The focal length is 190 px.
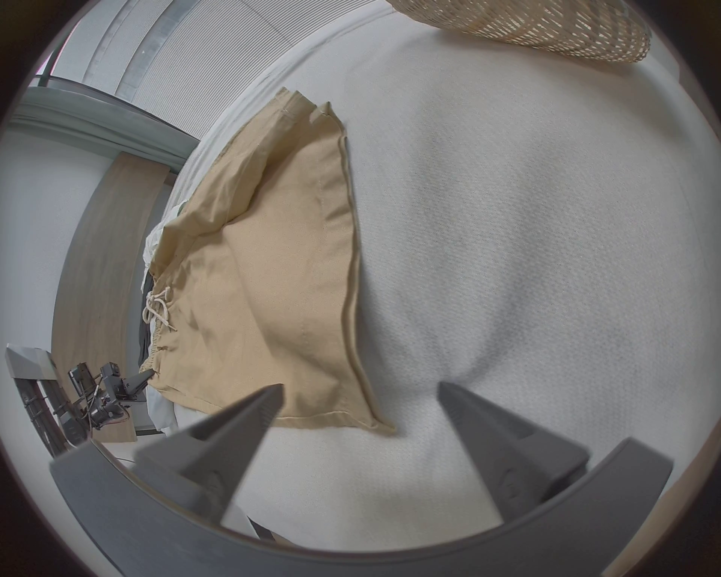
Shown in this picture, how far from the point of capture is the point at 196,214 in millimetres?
175

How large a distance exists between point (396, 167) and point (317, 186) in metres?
0.057

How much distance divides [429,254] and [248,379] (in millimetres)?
158

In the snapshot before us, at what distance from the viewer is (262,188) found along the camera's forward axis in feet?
0.531

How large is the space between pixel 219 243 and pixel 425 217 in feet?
0.748

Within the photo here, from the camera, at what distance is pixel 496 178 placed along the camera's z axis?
0.066m

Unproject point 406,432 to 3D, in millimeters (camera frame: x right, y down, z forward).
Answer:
(21, 64, 74)

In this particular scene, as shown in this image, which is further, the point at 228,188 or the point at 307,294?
the point at 228,188

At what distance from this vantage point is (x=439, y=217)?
0.260 ft

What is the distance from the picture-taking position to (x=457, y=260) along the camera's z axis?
0.243ft

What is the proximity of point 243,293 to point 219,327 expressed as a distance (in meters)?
0.051

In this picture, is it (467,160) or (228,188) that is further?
(228,188)

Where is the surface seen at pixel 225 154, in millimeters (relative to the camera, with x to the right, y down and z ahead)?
(-253, -253, 276)

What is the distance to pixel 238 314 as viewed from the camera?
0.505ft

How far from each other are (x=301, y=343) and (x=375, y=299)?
0.144 ft

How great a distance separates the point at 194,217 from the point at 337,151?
0.189m

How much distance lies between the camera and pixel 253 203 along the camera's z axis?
6.62 inches

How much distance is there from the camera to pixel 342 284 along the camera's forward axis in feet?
0.308

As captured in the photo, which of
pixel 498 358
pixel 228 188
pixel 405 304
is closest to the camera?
pixel 498 358

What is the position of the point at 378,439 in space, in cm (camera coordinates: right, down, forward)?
(0.9, 7.2, 7.9)

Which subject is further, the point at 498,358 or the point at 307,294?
the point at 307,294

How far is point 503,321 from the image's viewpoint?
0.062 m

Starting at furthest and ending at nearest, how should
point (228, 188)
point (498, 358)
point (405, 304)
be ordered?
1. point (228, 188)
2. point (405, 304)
3. point (498, 358)
